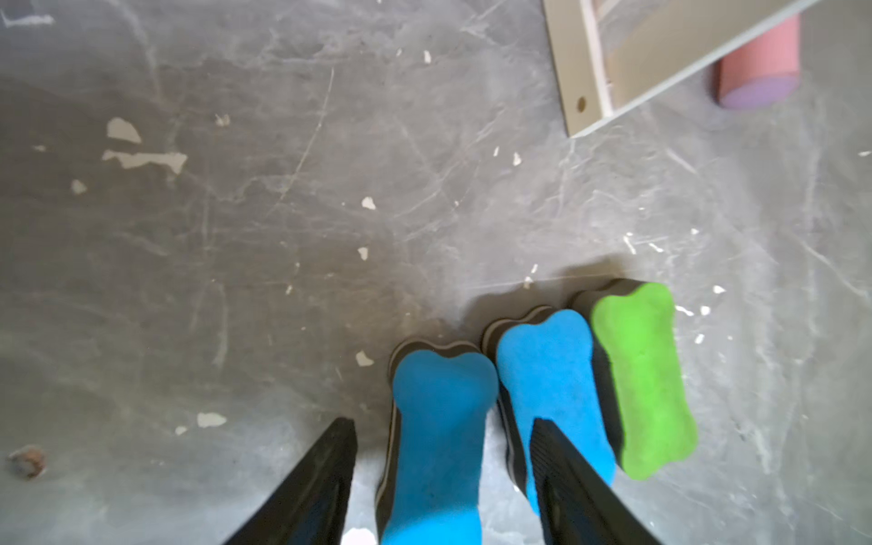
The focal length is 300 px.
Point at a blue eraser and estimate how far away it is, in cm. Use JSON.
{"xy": [443, 377], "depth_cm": 10.4}
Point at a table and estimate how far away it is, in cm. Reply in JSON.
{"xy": [235, 212], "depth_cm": 10.8}
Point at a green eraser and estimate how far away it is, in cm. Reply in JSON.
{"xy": [641, 373], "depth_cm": 11.9}
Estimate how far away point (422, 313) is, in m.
0.122
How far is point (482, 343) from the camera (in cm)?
12.5
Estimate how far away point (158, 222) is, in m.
0.103
